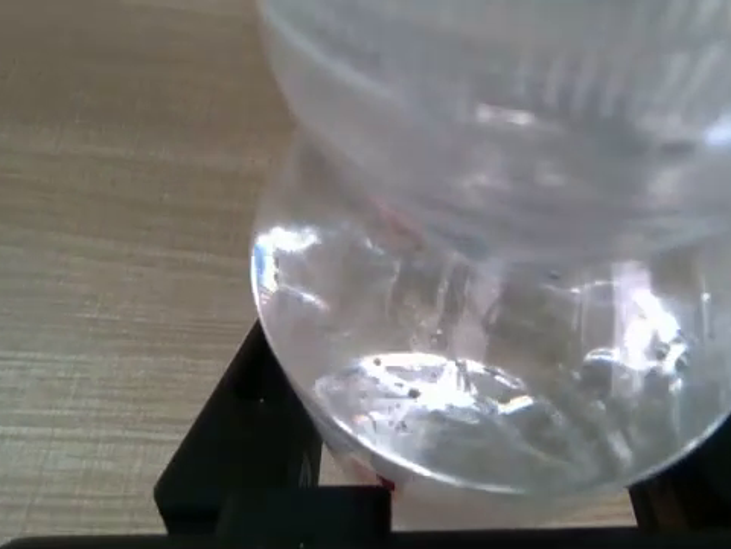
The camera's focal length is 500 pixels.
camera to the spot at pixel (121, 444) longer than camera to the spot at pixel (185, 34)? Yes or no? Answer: no
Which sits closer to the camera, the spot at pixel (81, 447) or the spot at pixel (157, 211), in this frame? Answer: spot at pixel (81, 447)
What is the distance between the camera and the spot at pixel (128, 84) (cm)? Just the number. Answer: 25.5
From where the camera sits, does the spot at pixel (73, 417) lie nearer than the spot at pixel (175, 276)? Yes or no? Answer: yes
